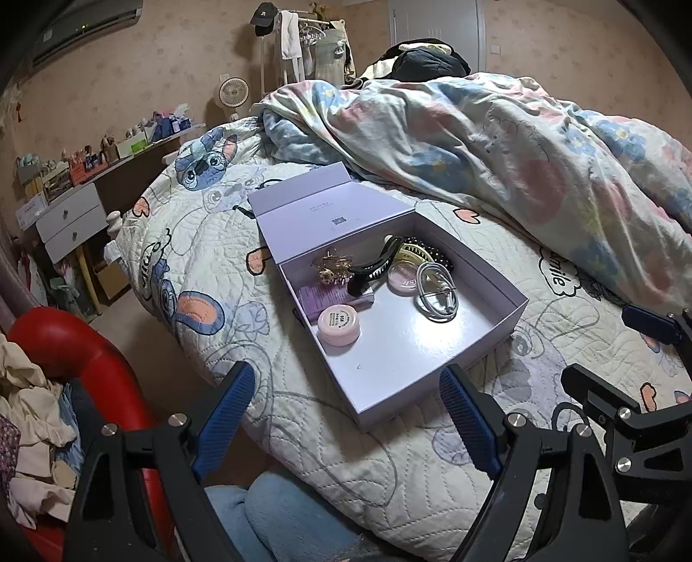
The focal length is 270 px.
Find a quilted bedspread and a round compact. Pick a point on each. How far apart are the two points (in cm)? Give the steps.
Quilted bedspread: pixel (198, 262), depth ≈ 40.6 cm
Round compact: pixel (337, 323), depth ≈ 30.2 cm
Offset across the image ≈ 25.9 cm
Depth offset = 40.6 − 30.2 = 10.4 cm
Distance = √(offset across the image² + depth offset²) = √(25.9² + 10.4²) = 27.9 cm
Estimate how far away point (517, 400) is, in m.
0.23
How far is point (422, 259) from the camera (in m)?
0.36
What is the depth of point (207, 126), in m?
1.44
